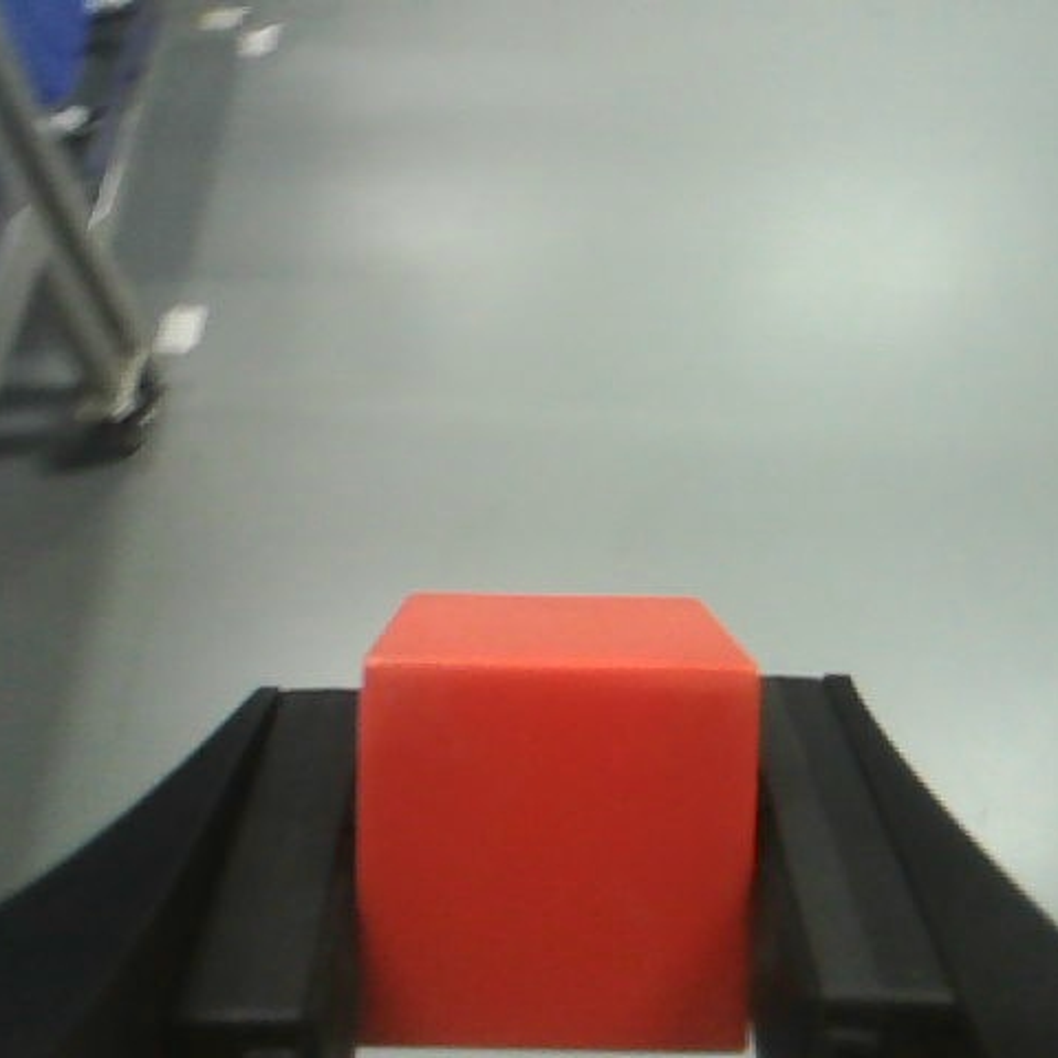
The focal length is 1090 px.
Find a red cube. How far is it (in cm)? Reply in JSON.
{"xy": [560, 748], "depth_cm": 9.6}
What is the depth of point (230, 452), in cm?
129.0
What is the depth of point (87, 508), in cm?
124.3
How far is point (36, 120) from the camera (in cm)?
98.7
